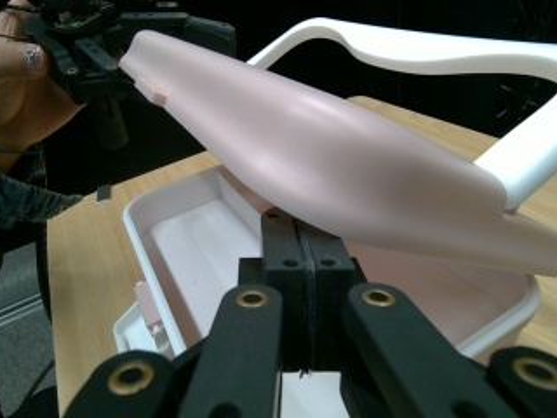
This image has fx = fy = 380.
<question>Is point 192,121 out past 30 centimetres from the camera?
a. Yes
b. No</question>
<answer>b.</answer>
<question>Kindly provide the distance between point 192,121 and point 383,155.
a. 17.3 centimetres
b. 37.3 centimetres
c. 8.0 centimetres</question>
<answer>c.</answer>
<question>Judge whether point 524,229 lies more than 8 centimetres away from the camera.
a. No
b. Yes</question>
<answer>b.</answer>
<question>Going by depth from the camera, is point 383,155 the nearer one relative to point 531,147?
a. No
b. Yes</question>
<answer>b.</answer>
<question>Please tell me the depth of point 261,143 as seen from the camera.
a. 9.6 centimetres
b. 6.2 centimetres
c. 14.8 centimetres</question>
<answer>a.</answer>
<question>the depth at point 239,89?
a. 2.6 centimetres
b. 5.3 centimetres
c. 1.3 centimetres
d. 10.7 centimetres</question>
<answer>d.</answer>
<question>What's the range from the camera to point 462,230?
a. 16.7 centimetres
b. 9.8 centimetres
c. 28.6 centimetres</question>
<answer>b.</answer>
